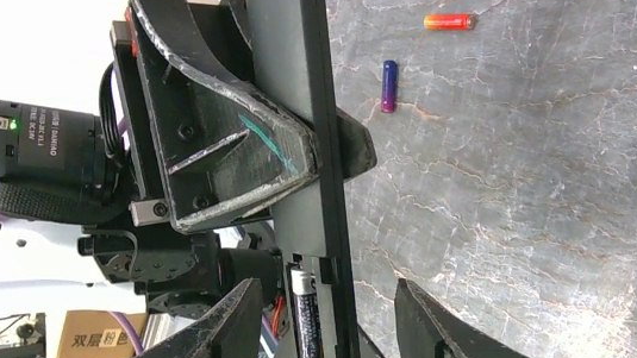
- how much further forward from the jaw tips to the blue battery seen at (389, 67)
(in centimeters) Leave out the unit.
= 26.9
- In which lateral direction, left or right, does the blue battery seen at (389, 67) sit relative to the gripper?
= right
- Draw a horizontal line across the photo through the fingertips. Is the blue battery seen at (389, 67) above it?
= yes
